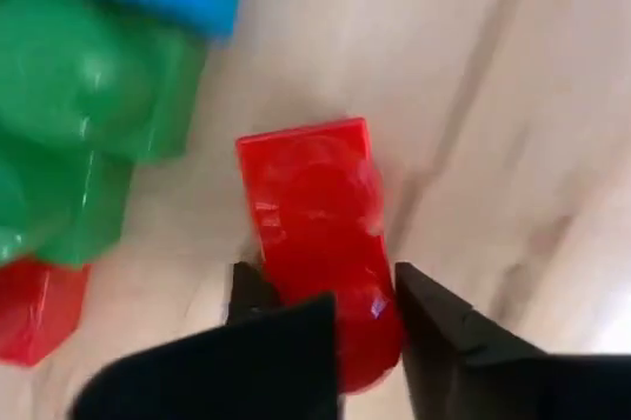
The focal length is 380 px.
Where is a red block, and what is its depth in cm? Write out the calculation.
Pixel: (317, 224)
Opposite edges: (300, 127), (357, 391)
Size in pixels = √((357 - 300)² + (391 - 127)²) = 270 px
Real size ≈ 6.3 cm
Distance = focal length · real size / size in pixels = 380 · 6.3 / 270 = 8.9 cm
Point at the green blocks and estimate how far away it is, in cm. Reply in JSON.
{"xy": [52, 131], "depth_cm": 7.6}
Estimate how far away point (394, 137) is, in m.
0.112
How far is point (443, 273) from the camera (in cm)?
12.2
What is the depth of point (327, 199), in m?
0.090
